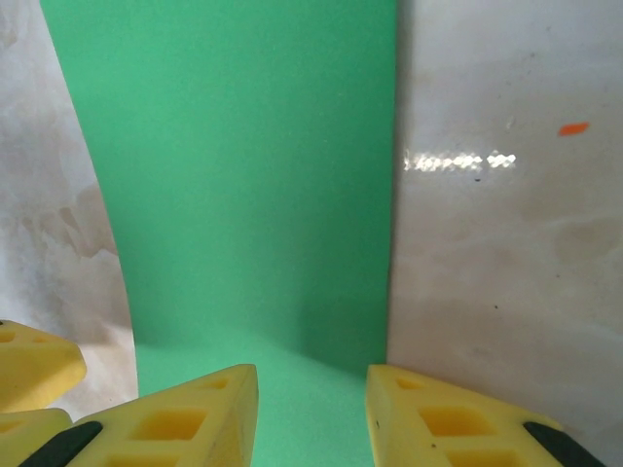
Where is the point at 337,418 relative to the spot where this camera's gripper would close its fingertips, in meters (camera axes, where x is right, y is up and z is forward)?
(0.006, -0.013, 0.008)

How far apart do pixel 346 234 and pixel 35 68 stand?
0.14 m

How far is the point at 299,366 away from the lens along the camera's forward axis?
104 millimetres

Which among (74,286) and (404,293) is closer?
(404,293)

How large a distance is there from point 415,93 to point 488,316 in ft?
0.15

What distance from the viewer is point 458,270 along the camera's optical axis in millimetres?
77

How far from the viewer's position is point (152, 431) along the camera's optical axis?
69mm

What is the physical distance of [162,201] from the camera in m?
0.12

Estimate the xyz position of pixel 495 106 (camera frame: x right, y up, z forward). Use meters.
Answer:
(0.032, 0.023, 0.067)

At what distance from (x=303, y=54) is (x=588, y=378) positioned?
0.278 ft

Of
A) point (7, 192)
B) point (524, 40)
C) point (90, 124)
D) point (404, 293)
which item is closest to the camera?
point (524, 40)

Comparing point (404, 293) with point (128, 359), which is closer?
point (404, 293)

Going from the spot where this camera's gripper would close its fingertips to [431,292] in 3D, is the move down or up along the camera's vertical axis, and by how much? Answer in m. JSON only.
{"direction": "up", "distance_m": 0.024}

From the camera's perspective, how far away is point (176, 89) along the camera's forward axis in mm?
104

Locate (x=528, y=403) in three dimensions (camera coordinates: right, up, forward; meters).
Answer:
(0.043, -0.033, 0.075)

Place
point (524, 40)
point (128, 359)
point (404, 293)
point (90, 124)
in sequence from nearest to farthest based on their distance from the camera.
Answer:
point (524, 40), point (404, 293), point (90, 124), point (128, 359)

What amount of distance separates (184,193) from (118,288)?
0.190 feet

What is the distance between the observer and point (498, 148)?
0.224ft

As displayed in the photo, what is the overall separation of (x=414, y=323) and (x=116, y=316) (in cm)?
11.9

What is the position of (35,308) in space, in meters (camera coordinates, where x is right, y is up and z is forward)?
(-0.137, -0.035, 0.187)

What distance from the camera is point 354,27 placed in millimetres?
76

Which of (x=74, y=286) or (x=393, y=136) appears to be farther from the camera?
(x=74, y=286)

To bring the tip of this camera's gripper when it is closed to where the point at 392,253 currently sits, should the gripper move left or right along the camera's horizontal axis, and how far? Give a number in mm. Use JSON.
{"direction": "right", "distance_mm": 17}

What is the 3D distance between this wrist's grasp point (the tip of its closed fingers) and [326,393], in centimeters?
1.0

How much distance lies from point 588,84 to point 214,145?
8.1 cm

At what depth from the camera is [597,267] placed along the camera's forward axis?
6.4 centimetres

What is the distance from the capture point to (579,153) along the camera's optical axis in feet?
0.20
